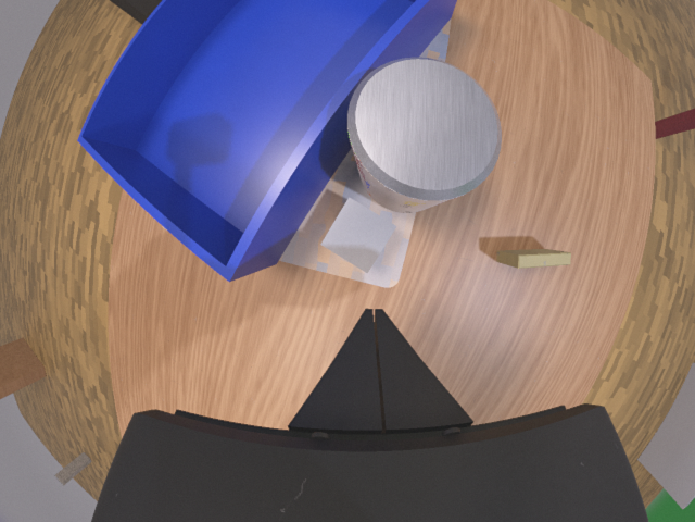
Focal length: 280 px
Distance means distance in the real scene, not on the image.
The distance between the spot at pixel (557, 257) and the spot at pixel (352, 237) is 16.2 cm.
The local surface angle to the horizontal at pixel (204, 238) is 90 deg.
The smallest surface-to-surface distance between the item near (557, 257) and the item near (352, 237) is 9.5 cm.
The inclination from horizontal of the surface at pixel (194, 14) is 90 deg.
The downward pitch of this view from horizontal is 81 deg.
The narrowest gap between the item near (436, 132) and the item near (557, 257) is 6.9 cm.
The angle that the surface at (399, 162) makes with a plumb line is 90 deg.
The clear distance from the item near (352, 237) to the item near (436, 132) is 0.9 cm.
